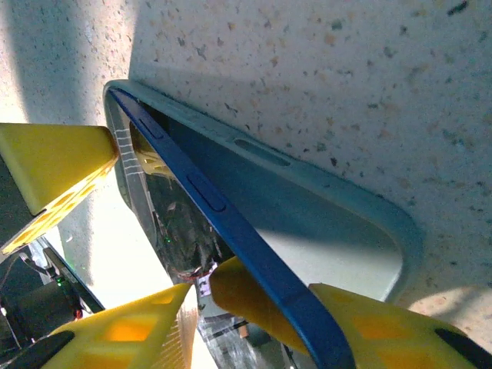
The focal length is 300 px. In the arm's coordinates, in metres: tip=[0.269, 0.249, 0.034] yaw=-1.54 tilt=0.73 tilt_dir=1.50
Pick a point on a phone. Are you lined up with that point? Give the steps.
Phone: at (195, 218)
Spot straight below the gripper: (251, 299)
Gap right in the picture ≈ -0.040 m
Gap up in the picture ≈ 0.009 m
Picture right, in the arm's axes = (cos(yaw), sin(yaw)) = (cos(-1.54), sin(-1.54)) = (0.031, -1.000)
Picture up, in the arm's axes = (-sin(yaw), cos(yaw)) = (1.000, 0.031)
Move = gap right * picture right + gap up * picture up = -0.040 * (0.031, -1.000) + 0.009 * (1.000, 0.031) = (0.008, 0.040) m
Target = tip + move = (0.269, 0.249) + (0.008, 0.040) = (0.277, 0.289) m
Distance to move = sqrt(0.008^2 + 0.040^2) = 0.041 m
Lined up (within 0.02 m)? 0.041 >= 0.02, so no
